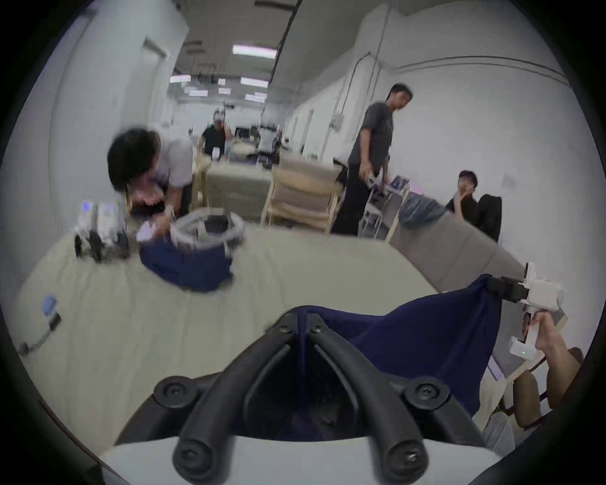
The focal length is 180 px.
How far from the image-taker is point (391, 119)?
4.084 ft

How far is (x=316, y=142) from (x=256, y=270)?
4862mm

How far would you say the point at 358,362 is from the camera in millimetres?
66

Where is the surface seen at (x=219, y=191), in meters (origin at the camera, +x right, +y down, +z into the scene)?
(-0.852, -0.518, 1.676)

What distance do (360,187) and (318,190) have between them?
0.546 meters

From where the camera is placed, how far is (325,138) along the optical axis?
12.883ft

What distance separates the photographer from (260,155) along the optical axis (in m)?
4.225

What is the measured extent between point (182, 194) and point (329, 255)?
33.11 inches

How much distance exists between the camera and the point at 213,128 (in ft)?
7.659

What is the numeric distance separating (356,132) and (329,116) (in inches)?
48.95

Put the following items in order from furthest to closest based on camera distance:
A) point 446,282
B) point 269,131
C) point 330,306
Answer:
point 269,131, point 446,282, point 330,306

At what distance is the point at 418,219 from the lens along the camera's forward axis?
86.4cm

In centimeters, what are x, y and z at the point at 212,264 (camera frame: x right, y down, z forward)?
(-26.6, 6.6, 48.5)

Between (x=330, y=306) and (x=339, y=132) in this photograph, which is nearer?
(x=330, y=306)

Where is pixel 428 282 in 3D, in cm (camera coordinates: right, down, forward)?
(68.2, 21.7, 81.7)

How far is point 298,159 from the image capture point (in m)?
1.089

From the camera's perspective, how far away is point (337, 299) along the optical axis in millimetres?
585

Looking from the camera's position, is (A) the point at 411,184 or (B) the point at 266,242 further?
(A) the point at 411,184

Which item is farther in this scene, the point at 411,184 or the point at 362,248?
the point at 411,184

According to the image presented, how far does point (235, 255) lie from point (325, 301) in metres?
0.368

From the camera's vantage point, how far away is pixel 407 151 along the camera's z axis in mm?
2361

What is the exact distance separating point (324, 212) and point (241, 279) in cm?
100.0

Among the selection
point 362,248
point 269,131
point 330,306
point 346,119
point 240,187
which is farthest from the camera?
point 269,131
